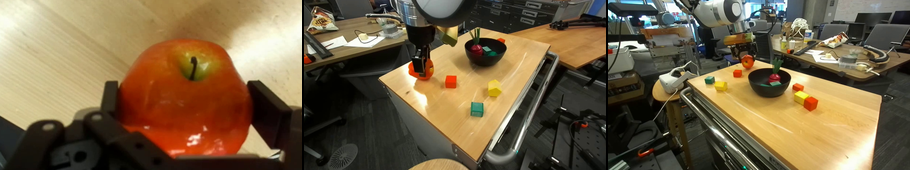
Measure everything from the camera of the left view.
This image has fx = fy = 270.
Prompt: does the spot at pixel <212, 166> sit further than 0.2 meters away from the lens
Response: Nope

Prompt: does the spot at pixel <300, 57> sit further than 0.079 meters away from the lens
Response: Yep

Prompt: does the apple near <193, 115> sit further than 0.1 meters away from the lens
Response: Yep

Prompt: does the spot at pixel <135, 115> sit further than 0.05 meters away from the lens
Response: Yep

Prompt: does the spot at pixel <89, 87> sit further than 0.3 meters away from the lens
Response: Nope

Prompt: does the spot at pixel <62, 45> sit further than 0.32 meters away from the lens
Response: Nope

